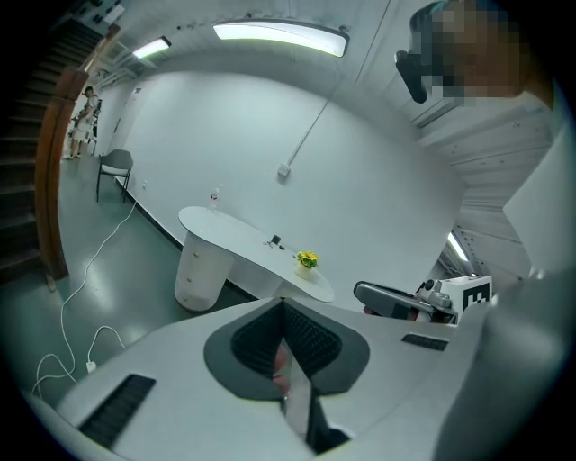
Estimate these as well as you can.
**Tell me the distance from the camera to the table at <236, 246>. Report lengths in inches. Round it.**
31 inches

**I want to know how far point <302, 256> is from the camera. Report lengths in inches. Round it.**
34 inches

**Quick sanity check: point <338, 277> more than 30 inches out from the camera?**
yes

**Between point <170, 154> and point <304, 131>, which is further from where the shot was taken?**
point <170, 154>

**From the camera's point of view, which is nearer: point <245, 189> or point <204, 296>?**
point <204, 296>

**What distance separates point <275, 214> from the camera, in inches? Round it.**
48 inches

